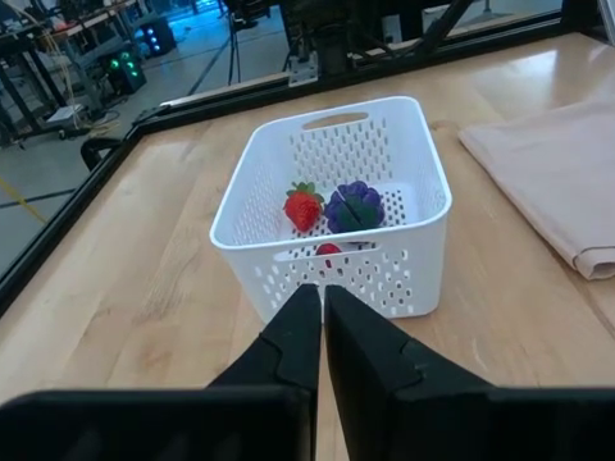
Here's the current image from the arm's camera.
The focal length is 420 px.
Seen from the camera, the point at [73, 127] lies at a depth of 136.6 in.
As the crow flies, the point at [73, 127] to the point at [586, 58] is 151.0 in.
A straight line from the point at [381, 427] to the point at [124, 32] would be 189.7 in long.
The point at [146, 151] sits 25.2 in from the camera.
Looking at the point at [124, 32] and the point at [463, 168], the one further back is the point at [124, 32].
